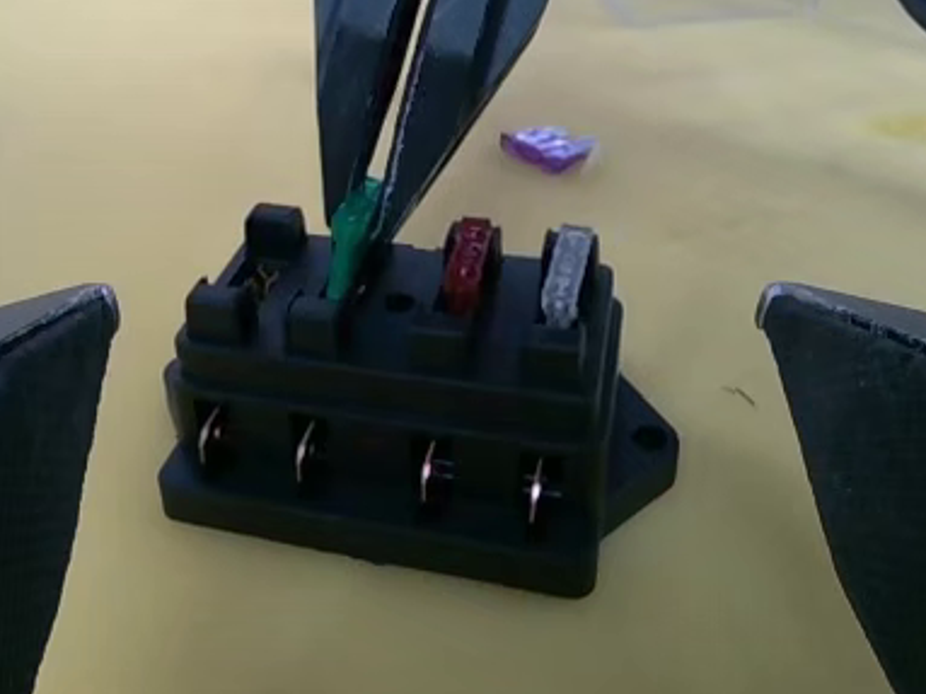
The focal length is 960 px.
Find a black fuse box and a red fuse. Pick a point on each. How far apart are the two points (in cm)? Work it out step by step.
Black fuse box: at (388, 429), depth: about 13.8 cm
Red fuse: at (475, 230), depth: about 14.5 cm
Gap across the image: about 3.2 cm
Depth gap = 14.5 - 13.8 = 0.7 cm
Straight-line distance = sqrt(gap across the image^2 + depth gap^2) = sqrt(3.2^2 + 0.7^2) = 3.3 cm
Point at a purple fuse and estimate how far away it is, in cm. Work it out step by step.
Location: (550, 146)
Edge pixels: (504, 133), (584, 160)
Span in the image = sqrt((584 - 504)^2 + (160 - 133)^2) = 84 px
Actual span: about 2.1 cm
Distance = focal length * actual span / span in the image = 960 * 2.1 / 84 = 24.0 cm
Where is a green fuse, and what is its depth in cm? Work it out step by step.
Location: (356, 216)
Edge pixels: (333, 299), (361, 186)
Span in the image = sqrt((361 - 333)^2 + (299 - 186)^2) = 116 px
Actual span: about 1.8 cm
Distance = focal length * actual span / span in the image = 960 * 1.8 / 116 = 14.9 cm
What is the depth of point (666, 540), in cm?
14.4
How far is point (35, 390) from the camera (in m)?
0.080
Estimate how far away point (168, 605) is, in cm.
13.9
